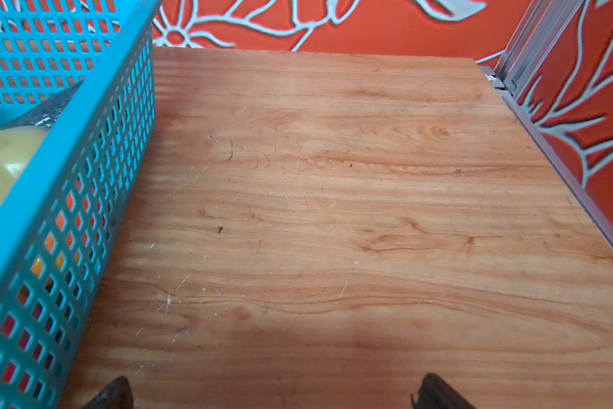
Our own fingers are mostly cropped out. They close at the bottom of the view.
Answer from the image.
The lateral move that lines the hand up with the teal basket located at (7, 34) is 219 mm to the left.
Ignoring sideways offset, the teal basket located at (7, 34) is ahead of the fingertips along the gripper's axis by 225 mm.
